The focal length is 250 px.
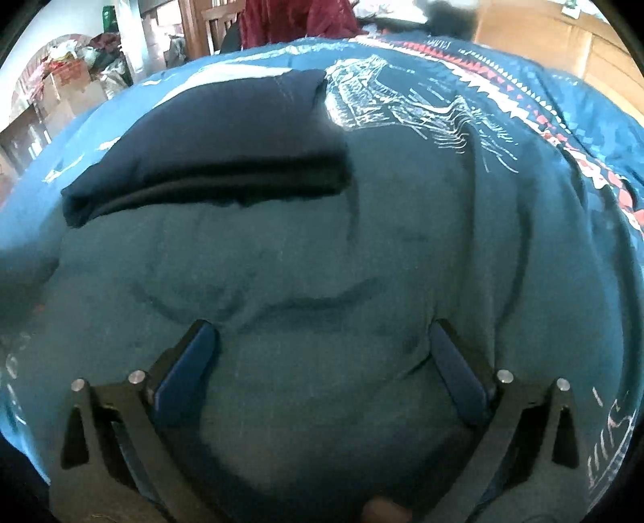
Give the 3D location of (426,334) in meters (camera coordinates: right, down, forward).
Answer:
(0.044, 0.031, 0.091)

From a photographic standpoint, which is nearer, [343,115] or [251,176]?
[251,176]

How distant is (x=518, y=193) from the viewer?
11.9 centimetres

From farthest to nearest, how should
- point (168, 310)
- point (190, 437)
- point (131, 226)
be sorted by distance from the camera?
1. point (131, 226)
2. point (168, 310)
3. point (190, 437)

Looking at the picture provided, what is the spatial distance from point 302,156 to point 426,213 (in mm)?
73

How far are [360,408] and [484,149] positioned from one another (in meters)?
0.19

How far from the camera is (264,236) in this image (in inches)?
4.72

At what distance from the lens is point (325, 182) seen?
0.13 meters

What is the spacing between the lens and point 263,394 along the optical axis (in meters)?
0.08

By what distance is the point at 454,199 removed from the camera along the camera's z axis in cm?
12.2

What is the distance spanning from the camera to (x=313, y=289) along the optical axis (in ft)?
0.34

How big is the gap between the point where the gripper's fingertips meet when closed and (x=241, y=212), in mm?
76

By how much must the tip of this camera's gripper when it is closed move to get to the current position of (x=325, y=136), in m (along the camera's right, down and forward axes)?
(0.003, -0.111, 0.009)

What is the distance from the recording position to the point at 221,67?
30.8 centimetres

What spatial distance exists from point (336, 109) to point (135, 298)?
23.4cm

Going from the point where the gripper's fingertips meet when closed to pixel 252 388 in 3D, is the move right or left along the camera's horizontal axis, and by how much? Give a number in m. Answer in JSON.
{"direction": "left", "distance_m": 0.026}

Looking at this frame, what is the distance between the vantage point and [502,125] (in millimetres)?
163

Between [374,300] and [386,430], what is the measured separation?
0.05 m

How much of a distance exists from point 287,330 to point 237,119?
5.99 inches

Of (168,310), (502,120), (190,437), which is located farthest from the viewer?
(502,120)

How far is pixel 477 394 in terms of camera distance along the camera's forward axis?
0.177 feet

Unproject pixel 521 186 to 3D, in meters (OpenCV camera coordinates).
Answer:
(0.140, -0.050, 0.122)

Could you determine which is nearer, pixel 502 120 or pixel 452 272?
pixel 452 272

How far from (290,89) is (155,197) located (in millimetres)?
160

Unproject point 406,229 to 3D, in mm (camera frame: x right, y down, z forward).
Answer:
(43, -14, 115)

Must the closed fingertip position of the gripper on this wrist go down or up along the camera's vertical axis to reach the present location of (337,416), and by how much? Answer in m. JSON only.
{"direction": "down", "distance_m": 0.020}

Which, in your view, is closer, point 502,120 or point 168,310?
point 168,310
